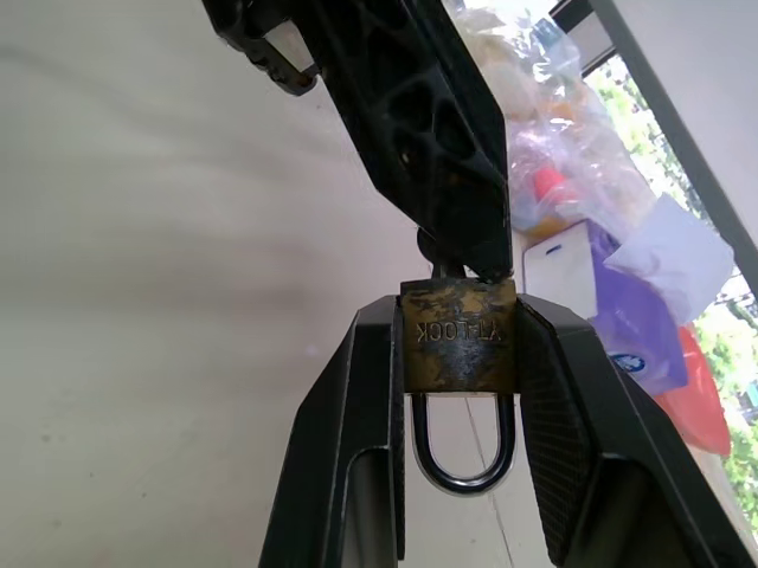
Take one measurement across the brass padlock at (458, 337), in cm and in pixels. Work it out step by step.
True span: about 2.2 cm
Opposite edges: (458, 278), (458, 392)
Apparent span = 392 - 278 = 114 px
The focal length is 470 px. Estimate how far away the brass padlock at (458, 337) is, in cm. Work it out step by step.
Distance = focal length * true span / apparent span = 470 * 2.2 / 114 = 9.1 cm
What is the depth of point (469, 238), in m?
0.10
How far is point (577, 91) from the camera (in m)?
0.44
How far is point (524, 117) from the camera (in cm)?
40.5
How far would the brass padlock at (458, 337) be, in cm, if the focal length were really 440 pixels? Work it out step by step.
Distance = focal length * true span / apparent span = 440 * 2.2 / 114 = 8.5 cm
